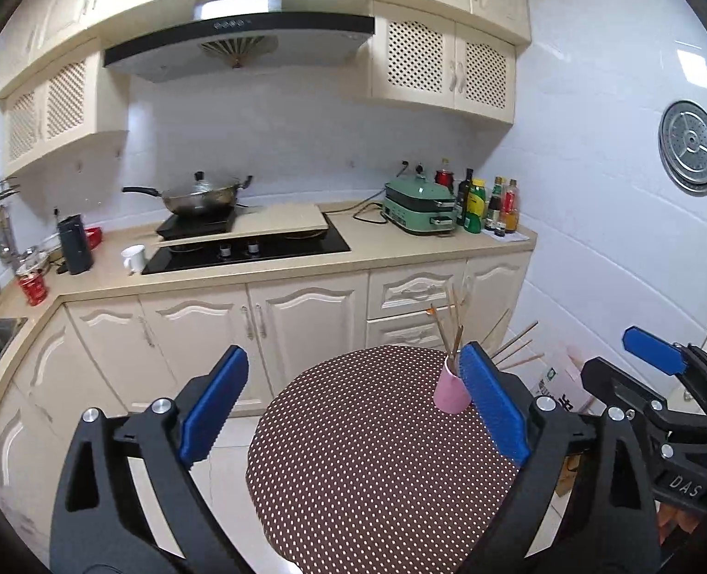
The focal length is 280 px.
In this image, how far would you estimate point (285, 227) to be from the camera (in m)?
0.937

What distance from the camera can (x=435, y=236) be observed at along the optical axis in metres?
1.098

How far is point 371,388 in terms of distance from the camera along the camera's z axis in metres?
0.568

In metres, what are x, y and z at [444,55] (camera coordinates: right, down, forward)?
(0.373, -0.928, 0.819)

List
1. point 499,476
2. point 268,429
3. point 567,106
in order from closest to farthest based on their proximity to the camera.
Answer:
point 499,476 → point 268,429 → point 567,106

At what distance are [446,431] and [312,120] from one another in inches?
50.14

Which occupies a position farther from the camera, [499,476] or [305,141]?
[305,141]

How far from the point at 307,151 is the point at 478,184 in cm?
78.0

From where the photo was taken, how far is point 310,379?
58.7cm

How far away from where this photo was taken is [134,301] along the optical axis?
29.40 inches

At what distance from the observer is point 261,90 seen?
0.991m

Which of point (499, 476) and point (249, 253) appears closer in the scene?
point (499, 476)

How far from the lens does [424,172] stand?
1.385 metres

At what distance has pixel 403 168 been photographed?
134.4cm

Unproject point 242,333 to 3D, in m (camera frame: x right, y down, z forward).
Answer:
(-0.382, 0.163, 0.925)

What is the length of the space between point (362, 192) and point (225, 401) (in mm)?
1377

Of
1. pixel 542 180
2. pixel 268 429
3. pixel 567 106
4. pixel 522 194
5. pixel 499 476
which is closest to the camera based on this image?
pixel 499 476

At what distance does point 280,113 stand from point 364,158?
1.511 feet

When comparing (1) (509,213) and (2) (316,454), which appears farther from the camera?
(1) (509,213)

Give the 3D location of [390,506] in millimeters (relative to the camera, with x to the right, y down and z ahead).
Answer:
(58, 346, 344)

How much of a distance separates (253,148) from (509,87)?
124.9cm

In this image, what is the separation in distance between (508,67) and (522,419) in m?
1.500

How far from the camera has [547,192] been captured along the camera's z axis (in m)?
0.978
